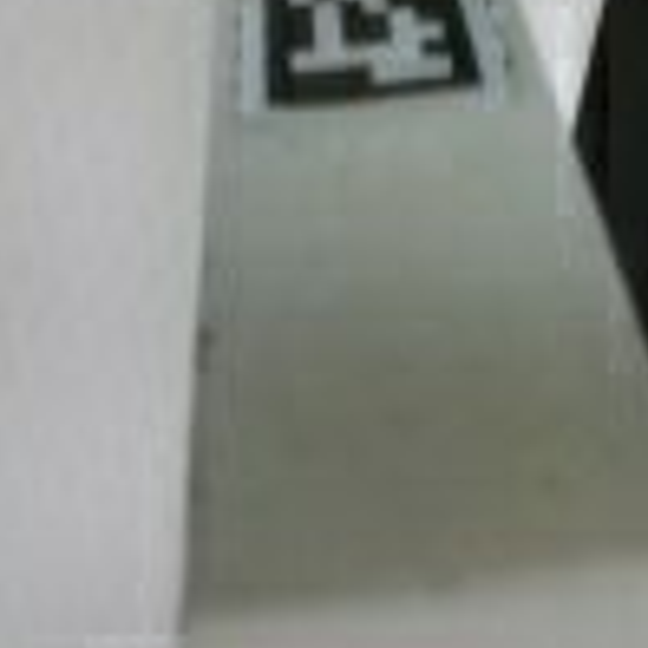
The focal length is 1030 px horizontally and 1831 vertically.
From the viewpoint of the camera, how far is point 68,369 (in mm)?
208

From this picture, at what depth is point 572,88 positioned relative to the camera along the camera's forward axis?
17.4 cm

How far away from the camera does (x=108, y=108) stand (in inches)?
7.70

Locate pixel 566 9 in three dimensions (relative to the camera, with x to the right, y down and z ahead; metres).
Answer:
(0.041, -0.030, 0.171)

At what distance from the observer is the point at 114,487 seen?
0.705 feet

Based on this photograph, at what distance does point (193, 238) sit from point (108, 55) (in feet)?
0.085

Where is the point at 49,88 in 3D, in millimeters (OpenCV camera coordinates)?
(-51, -25, 194)

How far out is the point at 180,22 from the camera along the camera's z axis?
0.632 ft

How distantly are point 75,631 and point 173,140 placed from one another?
0.213ft

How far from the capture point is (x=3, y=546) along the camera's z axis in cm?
21.6

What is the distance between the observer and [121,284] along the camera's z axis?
0.204 meters

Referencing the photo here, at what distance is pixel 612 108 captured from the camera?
206mm

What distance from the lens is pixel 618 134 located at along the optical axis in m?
0.207

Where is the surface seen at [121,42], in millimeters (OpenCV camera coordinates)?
(-38, -30, 193)
